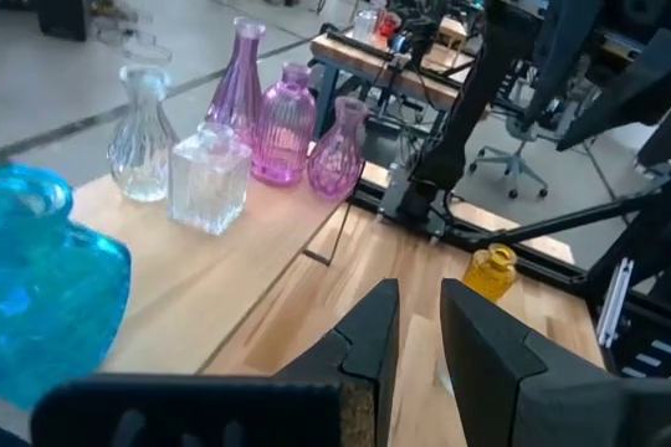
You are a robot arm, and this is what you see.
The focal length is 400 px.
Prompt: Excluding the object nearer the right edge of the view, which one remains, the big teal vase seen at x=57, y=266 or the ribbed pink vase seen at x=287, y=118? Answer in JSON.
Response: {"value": "the big teal vase"}

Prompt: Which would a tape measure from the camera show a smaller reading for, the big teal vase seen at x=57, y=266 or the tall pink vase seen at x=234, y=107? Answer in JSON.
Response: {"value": "the big teal vase"}

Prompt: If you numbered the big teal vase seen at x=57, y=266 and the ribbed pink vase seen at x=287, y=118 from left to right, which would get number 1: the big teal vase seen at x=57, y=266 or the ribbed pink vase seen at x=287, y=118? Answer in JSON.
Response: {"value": "the big teal vase"}

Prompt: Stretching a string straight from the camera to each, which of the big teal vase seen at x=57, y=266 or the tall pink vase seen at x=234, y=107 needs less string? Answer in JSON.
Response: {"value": "the big teal vase"}

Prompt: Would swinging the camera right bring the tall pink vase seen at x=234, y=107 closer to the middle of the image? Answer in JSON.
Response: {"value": "no"}

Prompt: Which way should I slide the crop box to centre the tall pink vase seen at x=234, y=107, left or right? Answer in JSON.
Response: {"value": "left"}

